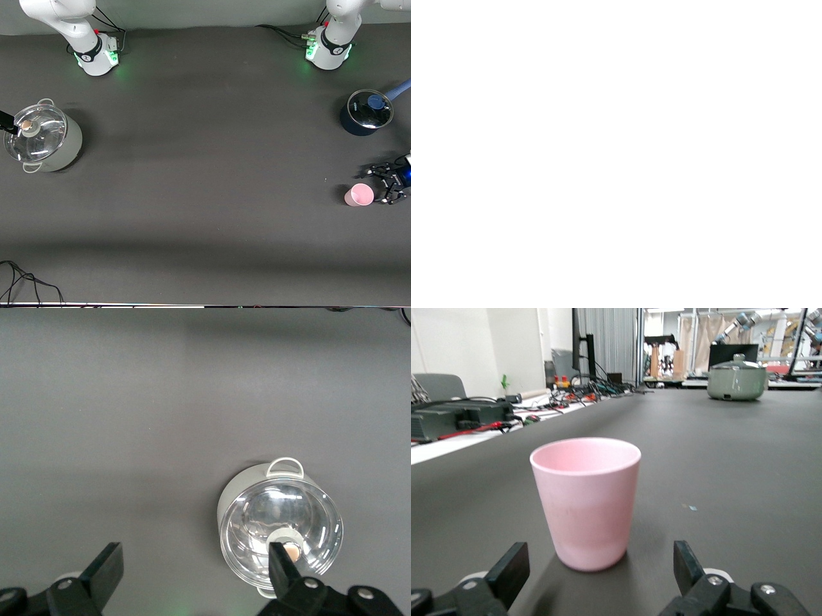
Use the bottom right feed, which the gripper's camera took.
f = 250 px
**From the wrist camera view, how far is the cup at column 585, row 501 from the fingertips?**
My estimate: 4.5 cm.

